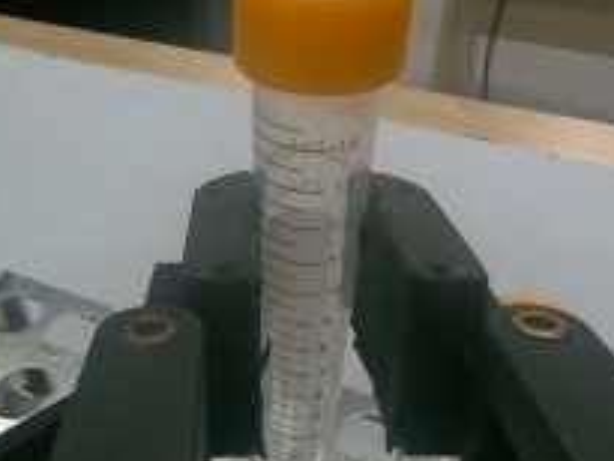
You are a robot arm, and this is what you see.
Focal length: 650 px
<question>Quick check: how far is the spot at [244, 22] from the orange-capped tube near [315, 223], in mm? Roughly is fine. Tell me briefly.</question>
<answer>I get 29 mm.</answer>
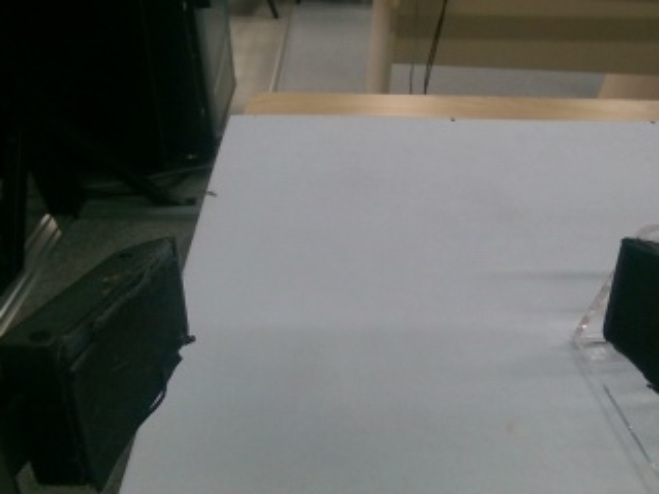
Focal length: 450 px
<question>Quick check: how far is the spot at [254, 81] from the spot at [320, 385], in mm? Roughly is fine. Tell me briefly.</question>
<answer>I get 2251 mm.</answer>
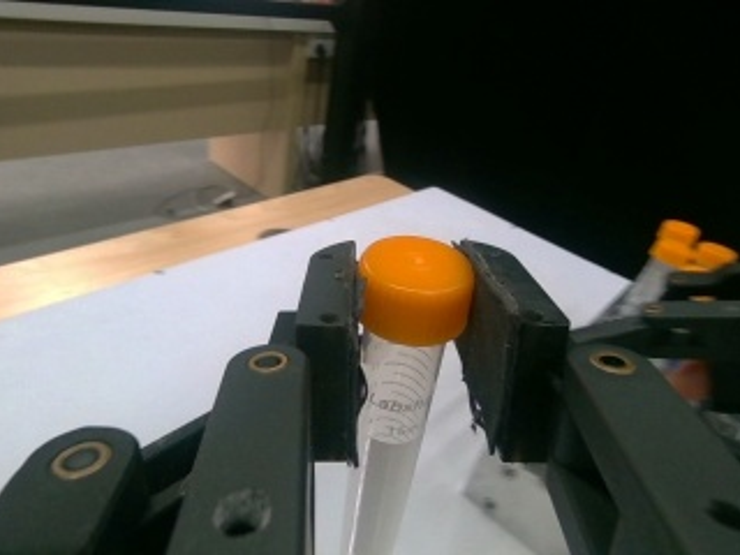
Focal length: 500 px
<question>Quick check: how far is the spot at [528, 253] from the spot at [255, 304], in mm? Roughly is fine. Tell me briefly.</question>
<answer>I get 321 mm.</answer>
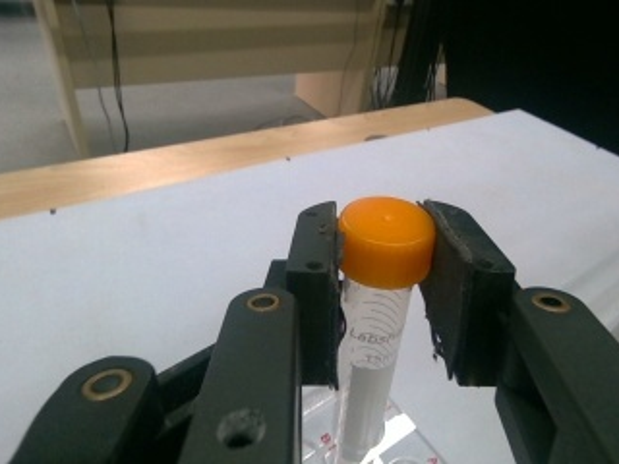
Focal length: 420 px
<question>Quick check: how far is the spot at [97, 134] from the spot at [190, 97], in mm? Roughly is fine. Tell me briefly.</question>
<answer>I get 672 mm.</answer>
